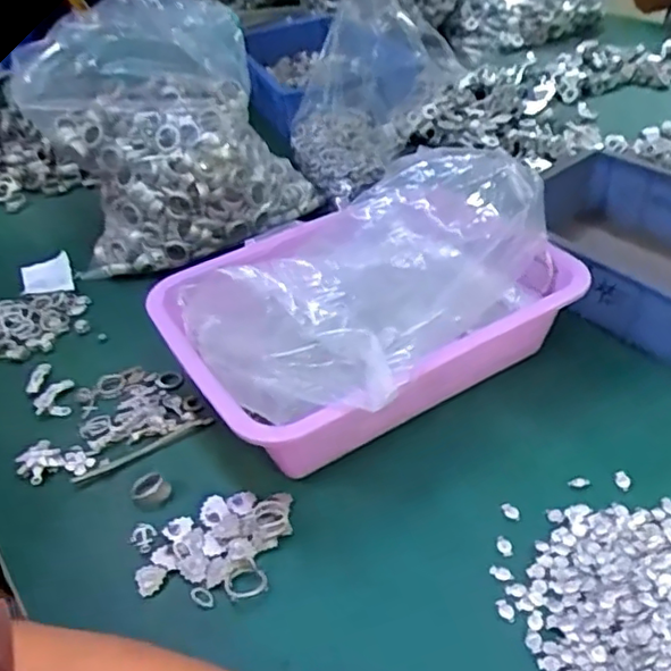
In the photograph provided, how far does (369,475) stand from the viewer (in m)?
0.498

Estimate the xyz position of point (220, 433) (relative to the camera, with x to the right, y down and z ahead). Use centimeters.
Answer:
(-8.8, 7.5, 54.0)

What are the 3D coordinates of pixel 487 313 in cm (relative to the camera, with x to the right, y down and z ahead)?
(11.2, -1.6, 51.2)

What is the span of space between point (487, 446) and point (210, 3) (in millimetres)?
520

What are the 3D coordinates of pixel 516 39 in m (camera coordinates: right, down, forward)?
(0.291, -0.478, 1.122)

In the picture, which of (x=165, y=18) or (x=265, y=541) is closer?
(x=265, y=541)

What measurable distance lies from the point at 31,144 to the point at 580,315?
27.63 inches

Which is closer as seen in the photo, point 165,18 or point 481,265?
point 481,265

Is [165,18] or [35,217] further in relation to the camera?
[35,217]

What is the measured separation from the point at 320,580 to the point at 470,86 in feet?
2.429

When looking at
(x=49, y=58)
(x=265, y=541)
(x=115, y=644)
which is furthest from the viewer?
(x=49, y=58)

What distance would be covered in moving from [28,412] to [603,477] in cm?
44.0

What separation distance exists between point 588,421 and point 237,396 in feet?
0.839

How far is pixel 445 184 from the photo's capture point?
558 millimetres

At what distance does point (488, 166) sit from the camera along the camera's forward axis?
1.747 ft

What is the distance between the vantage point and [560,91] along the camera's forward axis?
956 mm

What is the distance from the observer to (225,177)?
0.653 m

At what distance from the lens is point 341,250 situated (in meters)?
0.566

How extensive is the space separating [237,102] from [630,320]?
1.333 ft

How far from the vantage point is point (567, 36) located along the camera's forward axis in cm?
116.3

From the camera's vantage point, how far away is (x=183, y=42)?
2.227 feet

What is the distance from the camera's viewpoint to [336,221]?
61.1 cm

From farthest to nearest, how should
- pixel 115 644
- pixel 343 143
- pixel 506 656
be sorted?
pixel 343 143 → pixel 506 656 → pixel 115 644
